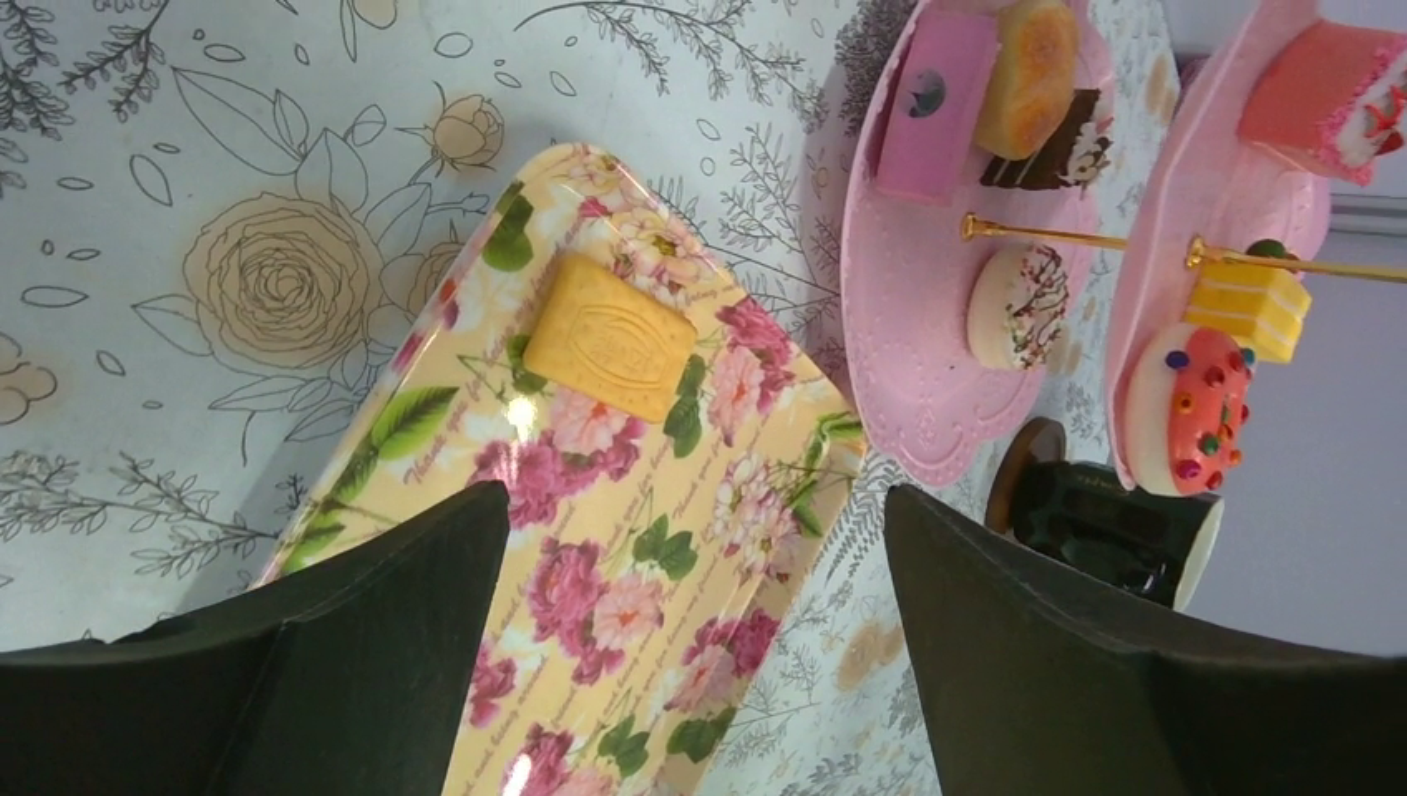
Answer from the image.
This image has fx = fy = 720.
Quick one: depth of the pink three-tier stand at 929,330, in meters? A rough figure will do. 0.36 meters
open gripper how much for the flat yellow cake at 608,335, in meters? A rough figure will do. 0.03 meters
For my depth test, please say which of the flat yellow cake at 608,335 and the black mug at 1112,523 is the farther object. the black mug
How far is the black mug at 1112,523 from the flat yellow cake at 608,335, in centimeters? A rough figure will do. 39 centimeters
